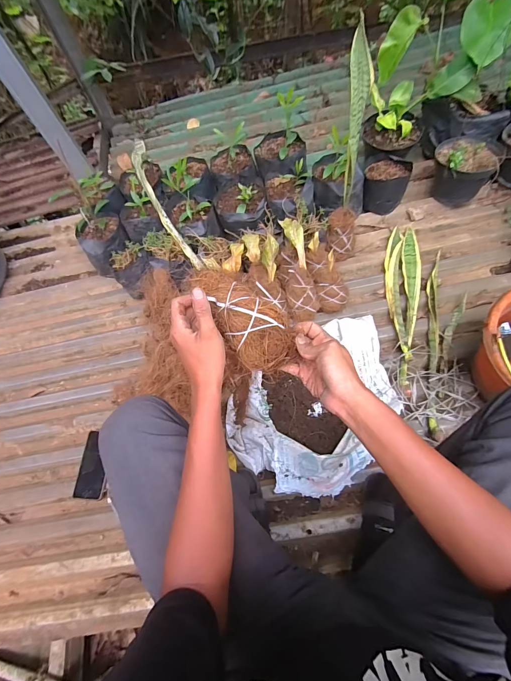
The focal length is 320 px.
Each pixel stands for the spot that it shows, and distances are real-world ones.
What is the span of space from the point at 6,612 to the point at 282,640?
27.16 inches

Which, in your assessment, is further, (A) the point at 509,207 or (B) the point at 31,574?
(A) the point at 509,207

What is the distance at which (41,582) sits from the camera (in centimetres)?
69.9

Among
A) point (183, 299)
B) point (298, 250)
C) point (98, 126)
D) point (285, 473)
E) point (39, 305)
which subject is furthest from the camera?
point (98, 126)

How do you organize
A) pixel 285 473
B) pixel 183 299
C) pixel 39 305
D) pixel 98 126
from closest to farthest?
pixel 183 299 < pixel 285 473 < pixel 39 305 < pixel 98 126

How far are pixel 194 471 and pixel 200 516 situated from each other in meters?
0.05

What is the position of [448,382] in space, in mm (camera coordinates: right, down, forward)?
(455, 98, 750)

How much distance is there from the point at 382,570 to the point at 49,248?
137.7cm

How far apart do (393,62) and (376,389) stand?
91.6cm

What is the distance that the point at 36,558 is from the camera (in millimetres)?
732

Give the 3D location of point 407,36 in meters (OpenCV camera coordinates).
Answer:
(0.402, -0.808, 0.856)

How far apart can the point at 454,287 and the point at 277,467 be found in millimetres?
692

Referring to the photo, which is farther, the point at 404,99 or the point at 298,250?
the point at 404,99

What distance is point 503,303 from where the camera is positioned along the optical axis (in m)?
0.64

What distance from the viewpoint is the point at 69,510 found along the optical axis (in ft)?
2.51

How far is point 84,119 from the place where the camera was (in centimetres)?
145.1

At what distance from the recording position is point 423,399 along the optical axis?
0.73 metres

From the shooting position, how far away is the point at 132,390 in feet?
2.70

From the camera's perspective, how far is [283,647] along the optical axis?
1.228ft

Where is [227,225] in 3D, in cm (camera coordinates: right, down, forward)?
(-8.6, -34.3, 95.3)

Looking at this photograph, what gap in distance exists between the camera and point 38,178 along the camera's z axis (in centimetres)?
137.2

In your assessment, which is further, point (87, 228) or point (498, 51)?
point (87, 228)

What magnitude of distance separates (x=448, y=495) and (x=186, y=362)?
335mm
